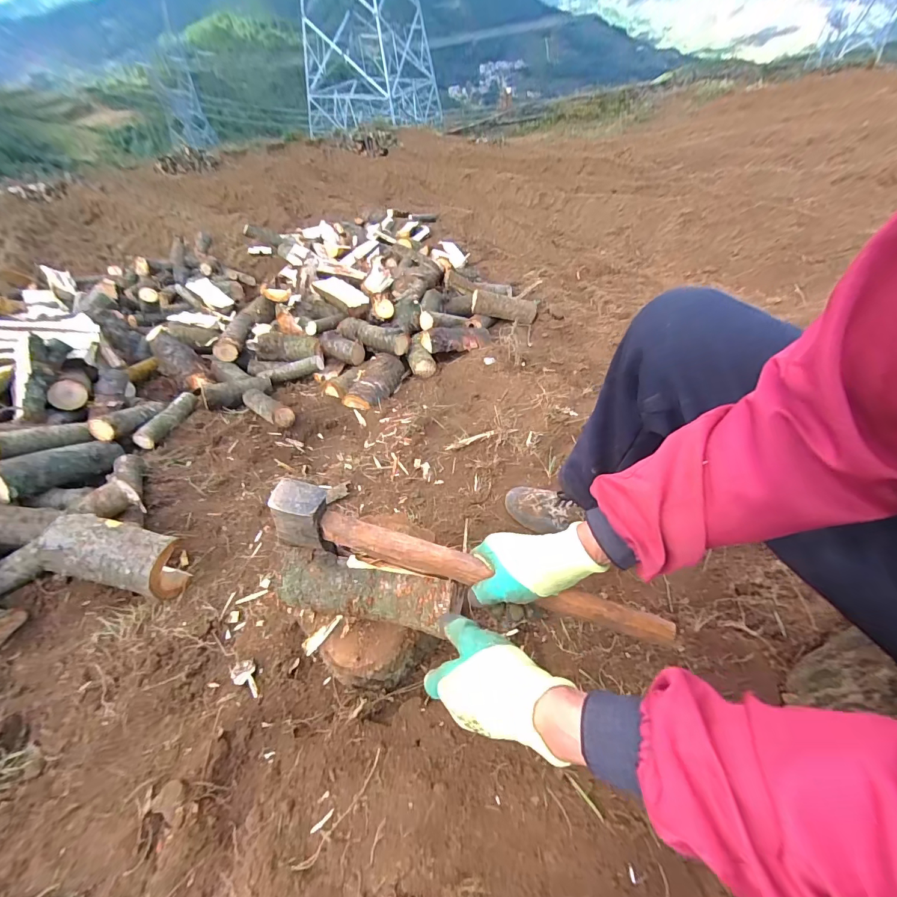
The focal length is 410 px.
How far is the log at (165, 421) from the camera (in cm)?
120.7
